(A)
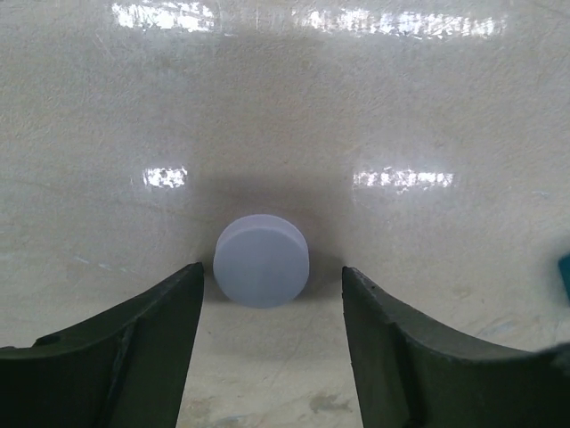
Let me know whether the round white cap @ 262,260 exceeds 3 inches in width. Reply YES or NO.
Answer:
NO
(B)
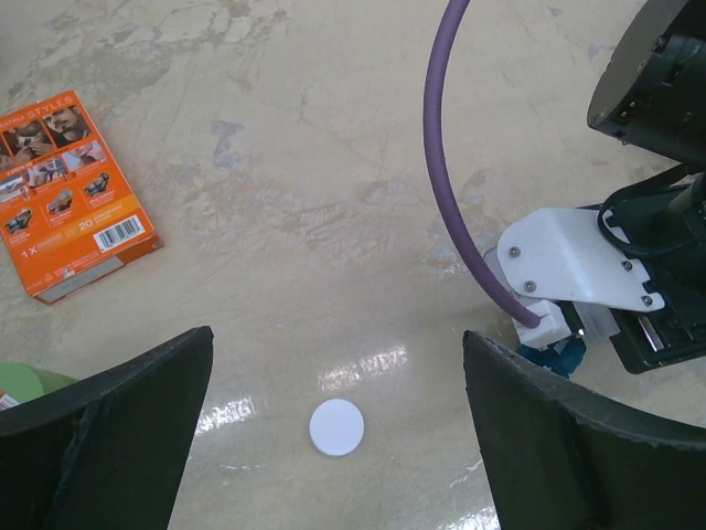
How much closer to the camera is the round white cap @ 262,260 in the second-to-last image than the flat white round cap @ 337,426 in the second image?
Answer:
6.5 inches
